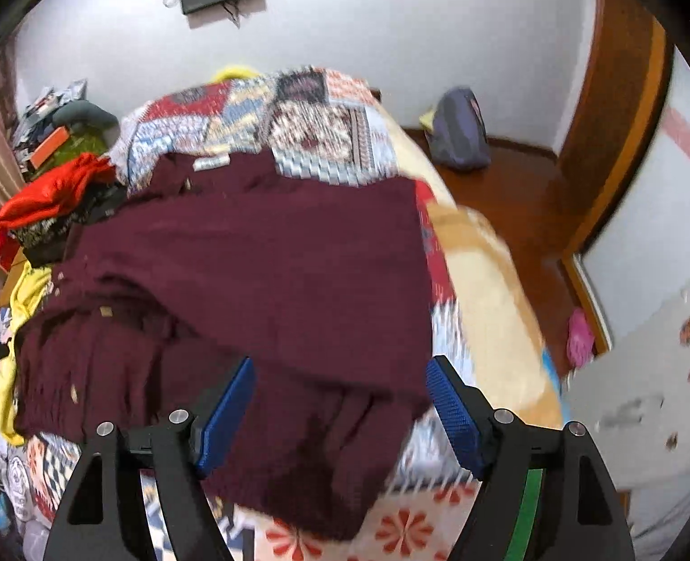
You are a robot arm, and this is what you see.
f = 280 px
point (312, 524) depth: 4.7 inches
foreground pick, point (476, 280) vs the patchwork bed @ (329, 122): point (476, 280)
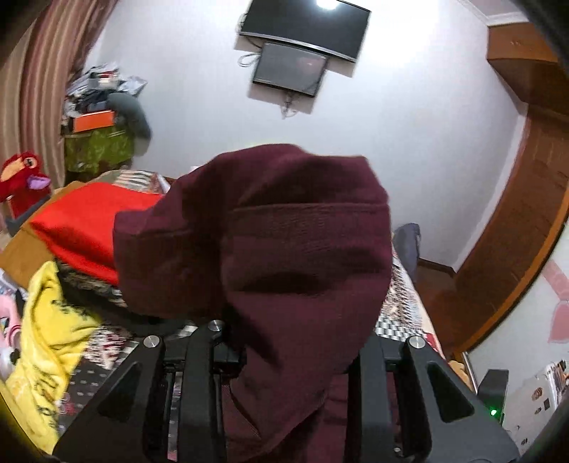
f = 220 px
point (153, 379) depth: 1.8 inches
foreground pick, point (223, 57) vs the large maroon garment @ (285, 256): the large maroon garment @ (285, 256)
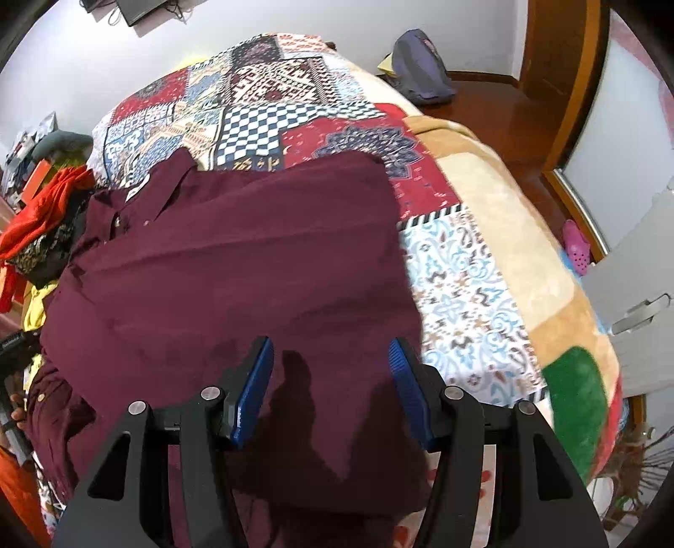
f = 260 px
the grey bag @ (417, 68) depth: 36.7 inches
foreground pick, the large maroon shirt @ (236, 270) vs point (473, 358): point (473, 358)
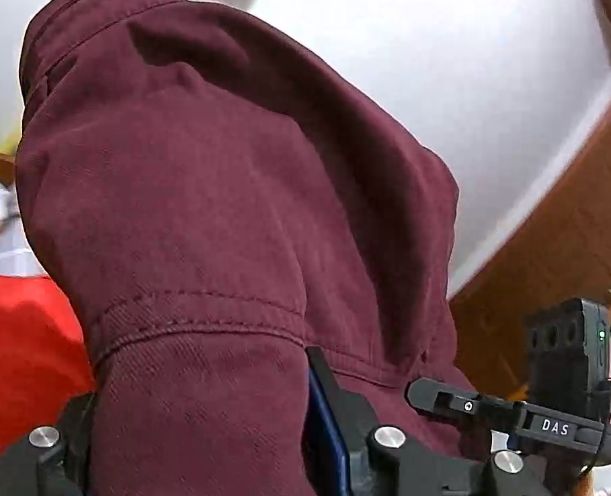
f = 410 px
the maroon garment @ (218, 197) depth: 4.5 inches
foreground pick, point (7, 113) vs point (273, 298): point (273, 298)
